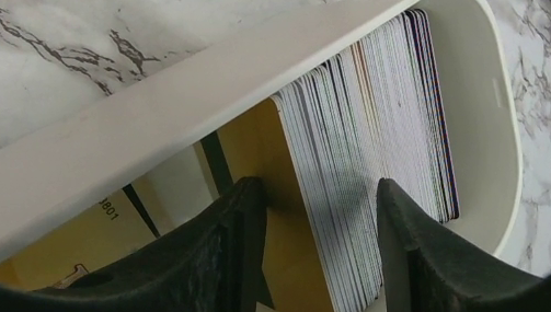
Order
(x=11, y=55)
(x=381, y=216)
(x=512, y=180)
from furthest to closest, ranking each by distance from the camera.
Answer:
(x=512, y=180), (x=11, y=55), (x=381, y=216)

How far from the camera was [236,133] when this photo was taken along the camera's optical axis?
0.140m

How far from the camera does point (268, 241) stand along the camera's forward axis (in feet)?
0.504

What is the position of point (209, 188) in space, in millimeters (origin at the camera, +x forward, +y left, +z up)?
(173, 22, -11)

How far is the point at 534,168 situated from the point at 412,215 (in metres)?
0.304

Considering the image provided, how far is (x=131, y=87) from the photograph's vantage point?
161 mm

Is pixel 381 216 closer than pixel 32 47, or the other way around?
pixel 381 216

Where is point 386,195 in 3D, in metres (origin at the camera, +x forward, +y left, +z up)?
(0.123, -0.029, -0.010)

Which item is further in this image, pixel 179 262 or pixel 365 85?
pixel 365 85

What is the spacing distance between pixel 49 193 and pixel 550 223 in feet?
1.334

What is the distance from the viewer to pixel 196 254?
0.291 feet

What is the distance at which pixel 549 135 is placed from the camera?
0.367 metres

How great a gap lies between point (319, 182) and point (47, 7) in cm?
9.5

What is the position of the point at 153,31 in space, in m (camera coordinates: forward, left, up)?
(0.165, 0.041, 0.043)

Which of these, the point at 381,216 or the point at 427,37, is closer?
the point at 381,216

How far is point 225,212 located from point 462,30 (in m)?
0.103

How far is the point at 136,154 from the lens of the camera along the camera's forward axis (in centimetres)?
9.5

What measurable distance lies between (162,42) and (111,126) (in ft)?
0.185

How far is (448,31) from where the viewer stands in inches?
6.16

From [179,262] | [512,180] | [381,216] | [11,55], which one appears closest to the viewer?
[179,262]

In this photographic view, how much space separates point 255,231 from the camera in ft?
0.415

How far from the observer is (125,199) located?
0.157m

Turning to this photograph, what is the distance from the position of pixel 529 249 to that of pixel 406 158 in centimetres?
27.3
